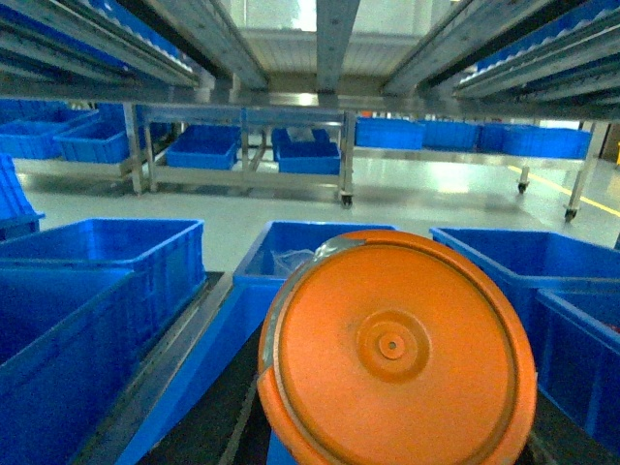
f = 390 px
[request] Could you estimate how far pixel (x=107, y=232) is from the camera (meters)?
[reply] Looks like 1.02 m.
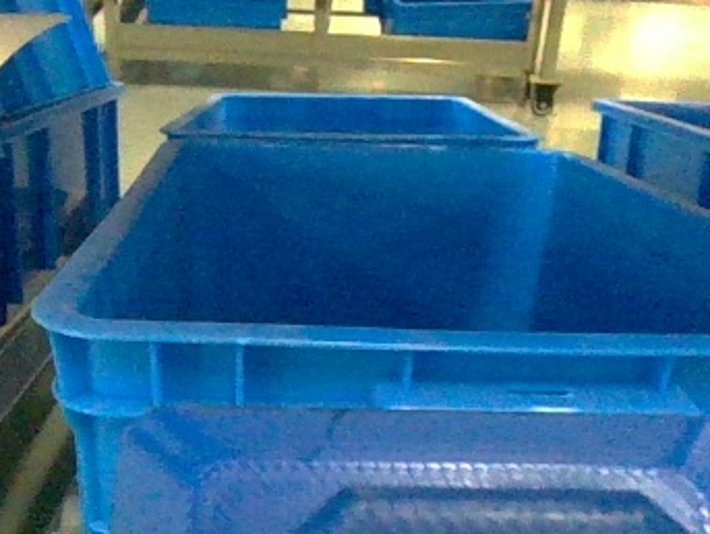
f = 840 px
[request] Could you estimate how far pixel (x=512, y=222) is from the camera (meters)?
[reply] Looks like 0.67 m.
